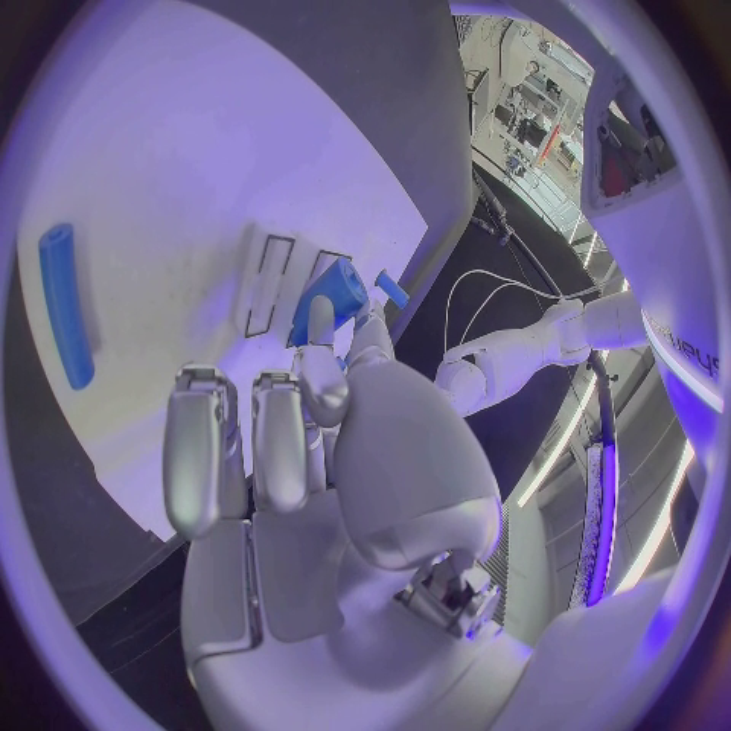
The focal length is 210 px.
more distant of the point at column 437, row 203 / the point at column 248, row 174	point at column 437, row 203
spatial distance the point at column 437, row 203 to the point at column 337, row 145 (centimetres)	23.1
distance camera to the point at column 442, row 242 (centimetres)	41.1
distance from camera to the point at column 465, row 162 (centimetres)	24.0
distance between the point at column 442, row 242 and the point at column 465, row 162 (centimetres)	17.6
